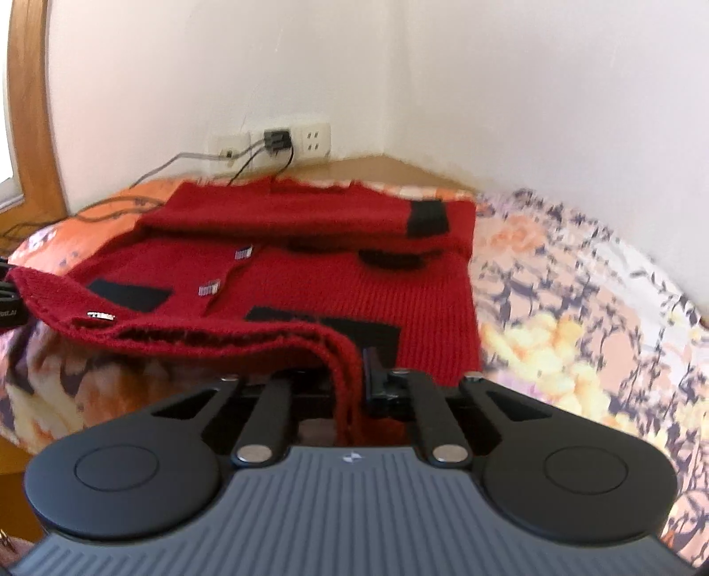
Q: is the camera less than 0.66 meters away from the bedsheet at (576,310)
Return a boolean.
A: true
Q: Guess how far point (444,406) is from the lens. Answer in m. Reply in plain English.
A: Seen from the camera, point (444,406) lies at a depth of 0.075 meters.
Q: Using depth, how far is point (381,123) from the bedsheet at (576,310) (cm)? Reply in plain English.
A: Between point (381,123) and the bedsheet at (576,310), the distance is 66.8 centimeters.
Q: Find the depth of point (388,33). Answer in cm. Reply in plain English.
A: From the lens, point (388,33) is about 62.3 centimeters away.
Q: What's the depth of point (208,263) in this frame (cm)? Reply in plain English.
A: The distance from the camera to point (208,263) is 31.9 centimeters.
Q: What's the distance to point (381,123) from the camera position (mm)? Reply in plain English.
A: The depth of point (381,123) is 765 millimeters.
